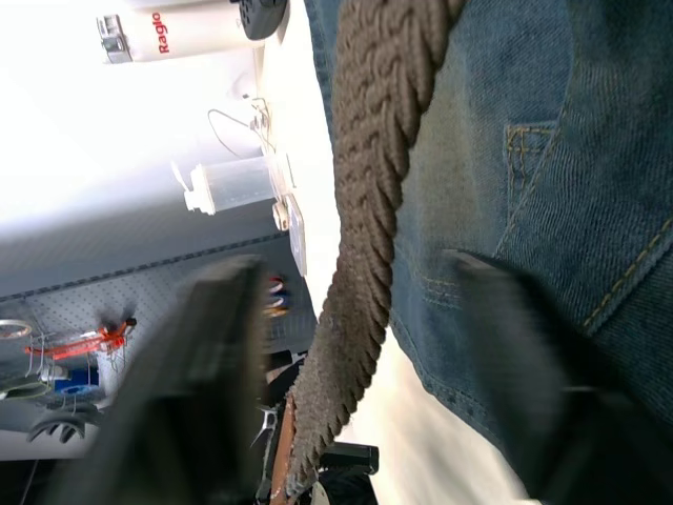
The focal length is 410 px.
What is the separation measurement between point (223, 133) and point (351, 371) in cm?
79.0

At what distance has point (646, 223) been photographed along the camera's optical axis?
9.9 cm

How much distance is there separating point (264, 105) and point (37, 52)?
340mm

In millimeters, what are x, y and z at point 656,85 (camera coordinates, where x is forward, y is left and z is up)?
(90, -71, 36)

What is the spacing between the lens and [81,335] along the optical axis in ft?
3.627

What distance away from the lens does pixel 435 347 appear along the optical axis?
25.1cm

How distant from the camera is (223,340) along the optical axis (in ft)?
0.220

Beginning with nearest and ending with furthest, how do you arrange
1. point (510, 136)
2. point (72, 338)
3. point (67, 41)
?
point (510, 136)
point (67, 41)
point (72, 338)

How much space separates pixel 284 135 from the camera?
25.95 inches

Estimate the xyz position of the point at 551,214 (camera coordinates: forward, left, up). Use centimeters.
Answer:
(12.3, -6.5, 1.1)

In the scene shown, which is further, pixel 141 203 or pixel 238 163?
pixel 141 203

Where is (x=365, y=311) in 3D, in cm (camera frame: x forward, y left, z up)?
(8.9, -0.6, -1.3)

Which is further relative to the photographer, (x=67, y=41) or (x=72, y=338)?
(x=72, y=338)

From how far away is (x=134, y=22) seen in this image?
20.36 inches

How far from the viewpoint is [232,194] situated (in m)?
0.654

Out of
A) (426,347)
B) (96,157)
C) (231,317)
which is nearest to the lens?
(231,317)

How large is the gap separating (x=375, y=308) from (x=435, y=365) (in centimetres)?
18.5

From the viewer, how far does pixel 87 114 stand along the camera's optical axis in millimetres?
702

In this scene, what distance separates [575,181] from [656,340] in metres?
0.045

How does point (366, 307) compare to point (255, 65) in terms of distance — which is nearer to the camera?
point (366, 307)

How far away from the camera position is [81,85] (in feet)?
2.148

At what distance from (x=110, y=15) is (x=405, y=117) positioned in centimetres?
60.7

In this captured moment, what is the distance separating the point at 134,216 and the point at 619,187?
954mm
